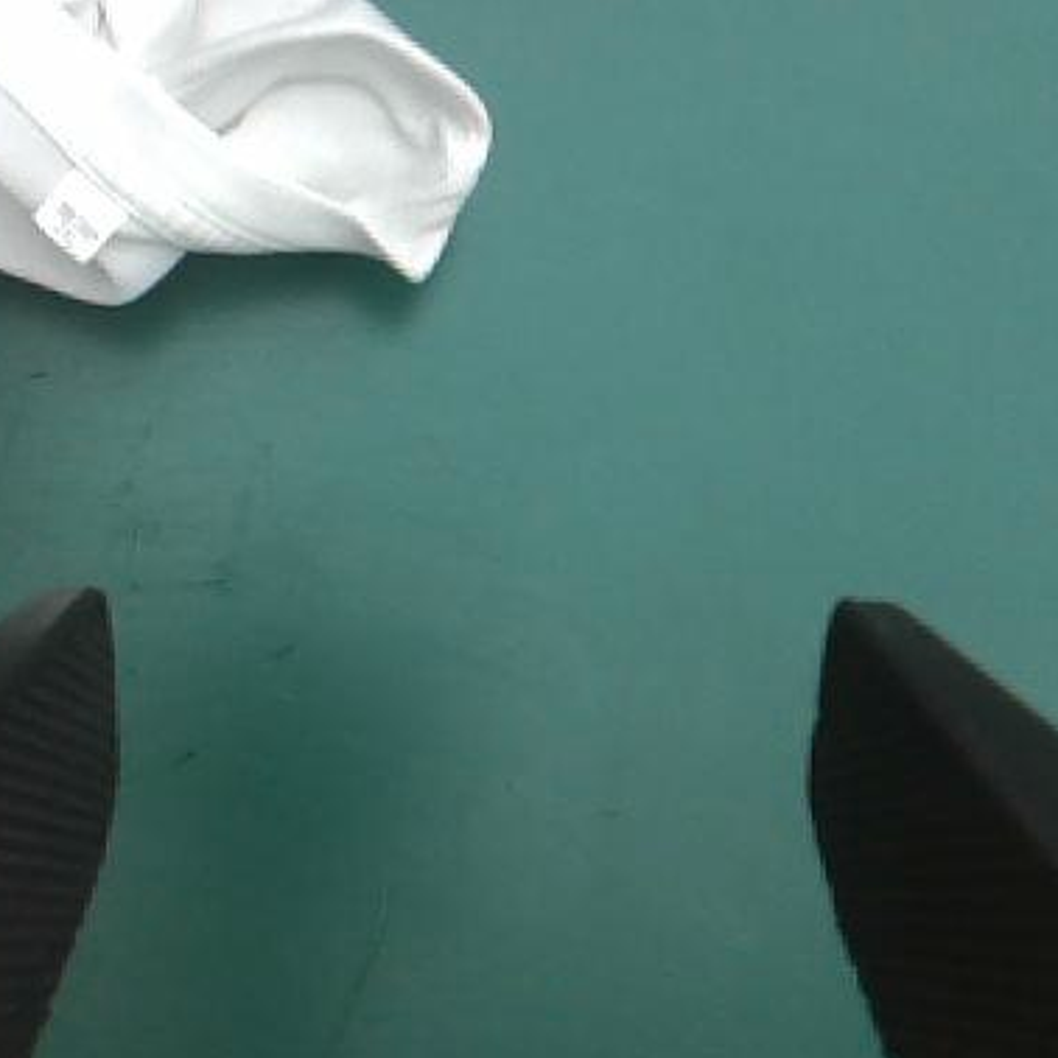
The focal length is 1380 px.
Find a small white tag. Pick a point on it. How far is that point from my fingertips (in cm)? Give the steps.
Where the fingertips would meet: at (468, 692), depth ~ 12.2 cm
Small white tag: at (79, 214), depth ~ 31.3 cm
Ahead = object depth - fingertip depth = 31.3 - 12.2 = 19.1 cm
Right of the fingertips ~ -8.6 cm
Down from the fingertips ~ -5.8 cm
Straight-line distance = sqrt(ahead**2 + right**2 + down**2) = sqrt(19.1**2 + (-8.6)**2 + (-5.8)**2) = 21.7 cm
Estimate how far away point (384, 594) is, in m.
0.340
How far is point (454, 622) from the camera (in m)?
0.341
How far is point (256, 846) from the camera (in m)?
0.323
